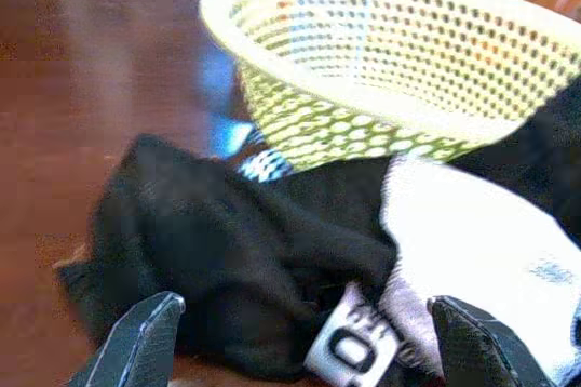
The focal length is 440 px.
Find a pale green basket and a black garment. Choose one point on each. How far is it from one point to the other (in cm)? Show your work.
Pale green basket: at (352, 75), depth ~ 40.6 cm
Black garment: at (256, 262), depth ~ 16.4 cm
Offset across the image ~ 18.2 cm
Depth offset = 40.6 - 16.4 = 24.2 cm
Distance = sqrt(offset across the image**2 + depth offset**2) = sqrt(18.2**2 + 24.2**2) = 30.3 cm
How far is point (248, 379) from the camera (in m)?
0.19
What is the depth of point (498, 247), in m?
0.18
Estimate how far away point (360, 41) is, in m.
0.40
